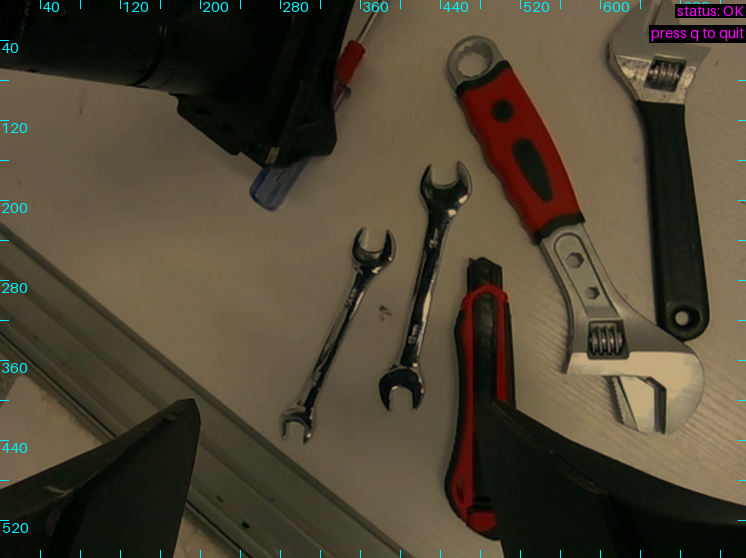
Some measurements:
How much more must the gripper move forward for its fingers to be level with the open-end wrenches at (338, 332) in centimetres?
14.6
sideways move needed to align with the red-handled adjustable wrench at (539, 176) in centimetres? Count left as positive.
-11.5
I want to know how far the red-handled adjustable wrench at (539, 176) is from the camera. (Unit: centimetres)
29.9
